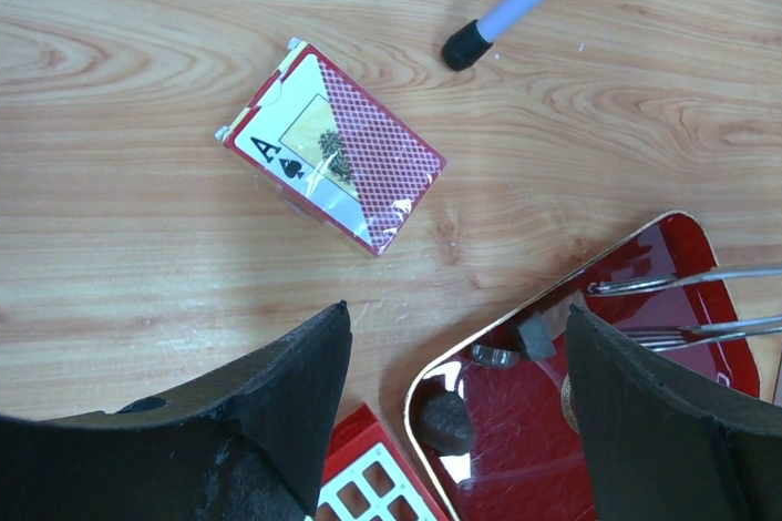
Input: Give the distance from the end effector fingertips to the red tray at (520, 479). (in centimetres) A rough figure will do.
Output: about 18 centimetres
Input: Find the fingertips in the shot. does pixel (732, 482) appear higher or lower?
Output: lower
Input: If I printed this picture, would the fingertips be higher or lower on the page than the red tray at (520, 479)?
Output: higher
